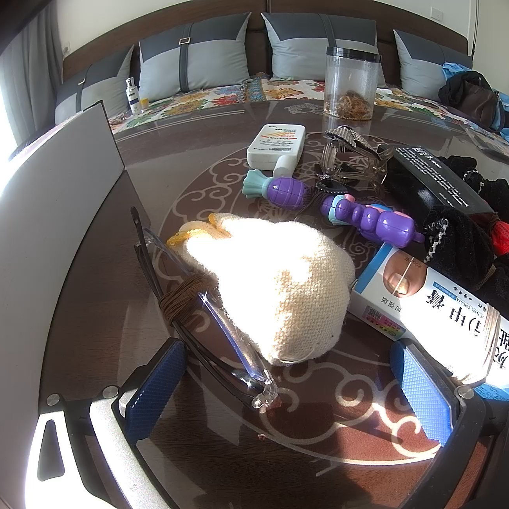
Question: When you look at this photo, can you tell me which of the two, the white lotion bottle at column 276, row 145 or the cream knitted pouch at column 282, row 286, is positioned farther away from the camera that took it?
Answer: the white lotion bottle

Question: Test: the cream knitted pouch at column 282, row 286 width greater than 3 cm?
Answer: yes

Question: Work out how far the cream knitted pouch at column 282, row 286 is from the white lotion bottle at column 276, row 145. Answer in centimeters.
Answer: 17.1 cm

